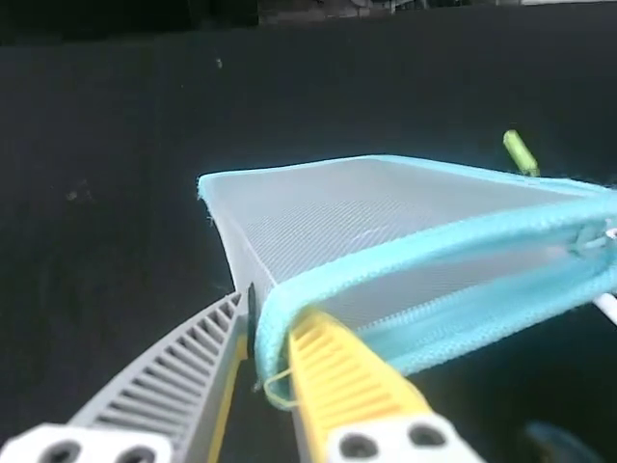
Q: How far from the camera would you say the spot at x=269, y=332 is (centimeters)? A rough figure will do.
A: The camera is 11 cm from the spot at x=269, y=332.
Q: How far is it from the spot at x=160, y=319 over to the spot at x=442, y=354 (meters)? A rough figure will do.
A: Roughly 0.24 m in a straight line.
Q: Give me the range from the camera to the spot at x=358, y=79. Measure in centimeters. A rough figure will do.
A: Around 45 cm.
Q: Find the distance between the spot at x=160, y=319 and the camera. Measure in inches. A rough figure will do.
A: It's about 13 in away.
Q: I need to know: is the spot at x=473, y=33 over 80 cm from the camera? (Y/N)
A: N.
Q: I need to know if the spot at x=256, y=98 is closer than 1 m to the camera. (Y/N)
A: Y.
